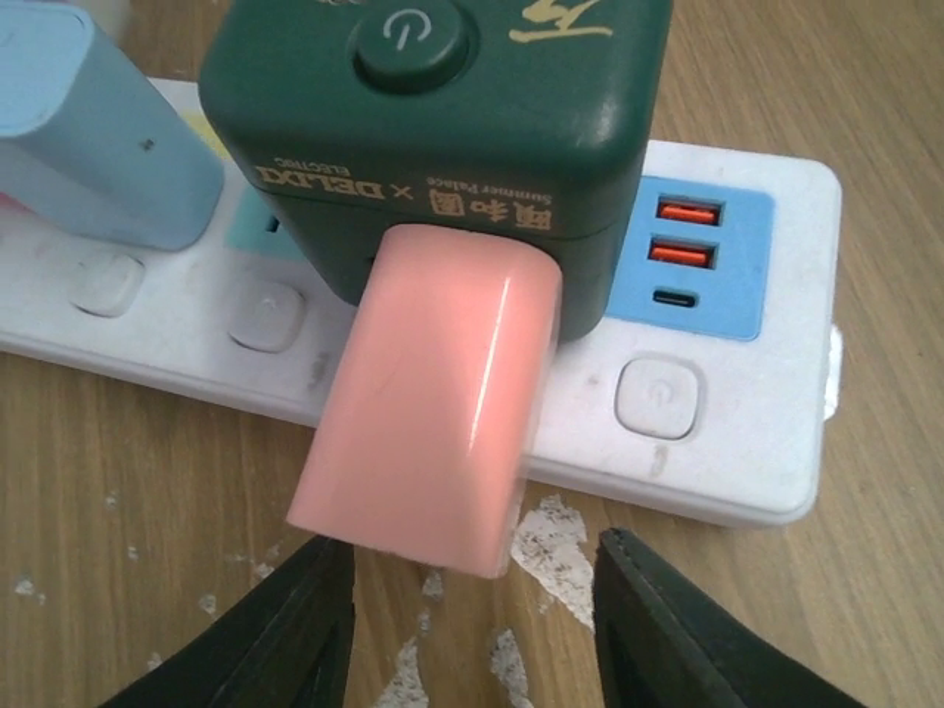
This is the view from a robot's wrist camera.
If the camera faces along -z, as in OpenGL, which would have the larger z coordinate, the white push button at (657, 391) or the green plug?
the green plug
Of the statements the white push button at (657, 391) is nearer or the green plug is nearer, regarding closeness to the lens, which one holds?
the green plug is nearer
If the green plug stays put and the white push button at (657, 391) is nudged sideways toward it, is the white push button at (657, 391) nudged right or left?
left
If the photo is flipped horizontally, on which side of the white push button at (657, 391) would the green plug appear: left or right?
right
